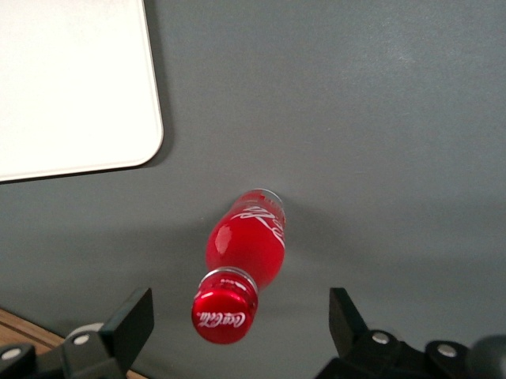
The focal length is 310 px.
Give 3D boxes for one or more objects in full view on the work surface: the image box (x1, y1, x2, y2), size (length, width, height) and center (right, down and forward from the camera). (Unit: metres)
- red Coca-Cola bottle: [192, 190, 285, 344]; [0.046, 0.042, 0.175]; [-0.001, 0.030, 0.214] m

